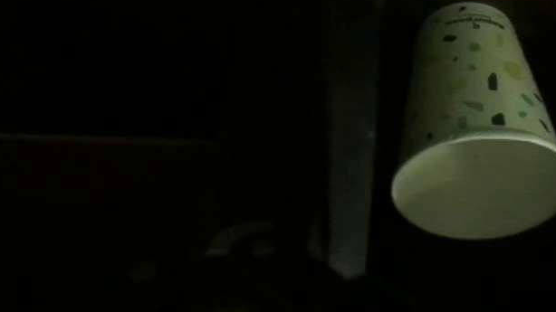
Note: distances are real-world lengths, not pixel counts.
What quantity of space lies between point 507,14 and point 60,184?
0.253m

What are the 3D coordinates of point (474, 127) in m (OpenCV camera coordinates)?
(0.089, -0.013, 0.292)

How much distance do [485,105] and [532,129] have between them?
0.084ft

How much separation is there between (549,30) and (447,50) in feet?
0.262

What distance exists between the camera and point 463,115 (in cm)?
30.2

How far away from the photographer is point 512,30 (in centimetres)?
36.9

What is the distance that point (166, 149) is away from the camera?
11.32 inches

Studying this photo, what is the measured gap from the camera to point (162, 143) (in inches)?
11.32

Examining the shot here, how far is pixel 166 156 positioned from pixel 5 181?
2.69 inches

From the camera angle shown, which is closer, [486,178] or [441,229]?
[486,178]

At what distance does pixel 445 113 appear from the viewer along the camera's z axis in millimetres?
310

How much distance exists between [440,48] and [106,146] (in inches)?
6.91

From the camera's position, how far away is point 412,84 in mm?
357

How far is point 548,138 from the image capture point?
287 mm

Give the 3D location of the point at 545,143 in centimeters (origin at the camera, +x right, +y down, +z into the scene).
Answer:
(11.9, -0.5, 28.2)

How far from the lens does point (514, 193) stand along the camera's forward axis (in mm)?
310

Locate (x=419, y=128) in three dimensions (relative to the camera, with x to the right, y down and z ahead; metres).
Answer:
(0.069, -0.013, 0.316)

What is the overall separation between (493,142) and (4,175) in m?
0.209

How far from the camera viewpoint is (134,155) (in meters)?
0.289

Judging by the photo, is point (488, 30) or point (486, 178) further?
point (488, 30)
